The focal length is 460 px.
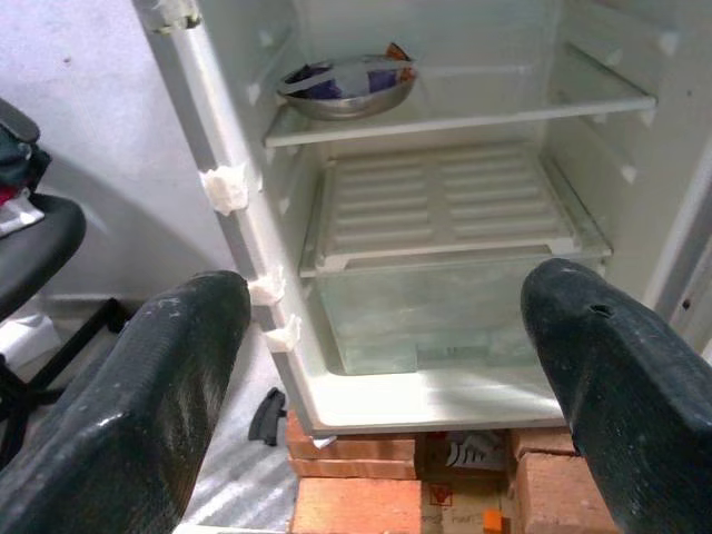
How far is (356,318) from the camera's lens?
2.055 feet

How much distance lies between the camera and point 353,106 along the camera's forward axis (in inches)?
17.98

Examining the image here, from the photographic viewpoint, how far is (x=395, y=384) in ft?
2.255

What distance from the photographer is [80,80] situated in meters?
0.813

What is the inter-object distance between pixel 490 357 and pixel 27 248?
77.3 centimetres

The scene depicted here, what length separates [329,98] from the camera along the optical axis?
0.476 m

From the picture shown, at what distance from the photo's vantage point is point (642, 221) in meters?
0.467

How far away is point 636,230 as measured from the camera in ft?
1.569

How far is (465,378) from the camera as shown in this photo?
67.9cm

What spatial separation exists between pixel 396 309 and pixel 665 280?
309mm

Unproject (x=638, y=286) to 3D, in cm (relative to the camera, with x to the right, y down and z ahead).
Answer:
(30.0, 2.4, 48.8)

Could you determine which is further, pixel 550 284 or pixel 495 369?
pixel 495 369

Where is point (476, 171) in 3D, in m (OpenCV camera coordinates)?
(0.169, -0.135, 0.659)

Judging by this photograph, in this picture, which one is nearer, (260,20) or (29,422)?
(260,20)

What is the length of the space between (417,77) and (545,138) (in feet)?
1.154

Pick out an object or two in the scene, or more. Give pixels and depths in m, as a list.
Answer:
- steel bowl (347,90): 0.477 m

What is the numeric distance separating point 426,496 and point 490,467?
0.411 feet

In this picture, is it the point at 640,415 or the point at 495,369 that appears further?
the point at 495,369
